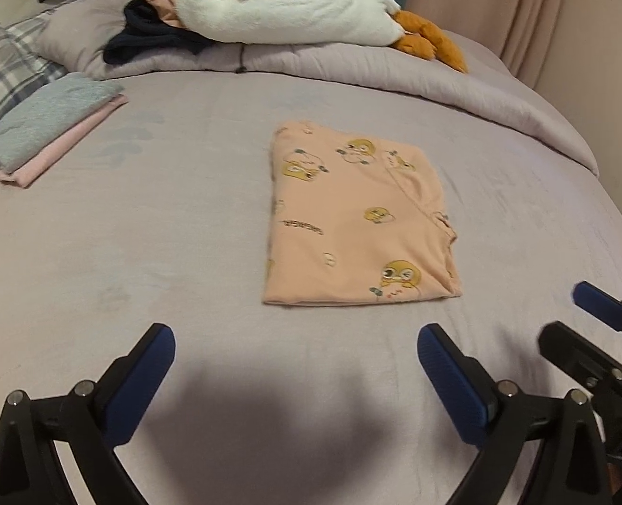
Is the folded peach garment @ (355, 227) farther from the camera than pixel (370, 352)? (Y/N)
Y
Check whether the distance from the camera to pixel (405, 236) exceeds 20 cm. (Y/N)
Y
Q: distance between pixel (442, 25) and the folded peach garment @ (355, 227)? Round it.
I'd say 135 cm.
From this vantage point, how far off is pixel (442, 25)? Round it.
Around 94 cm.
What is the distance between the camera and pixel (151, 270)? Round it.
Pixel (151, 270) sits about 23 cm away.
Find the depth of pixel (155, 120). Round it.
That's 37 cm.
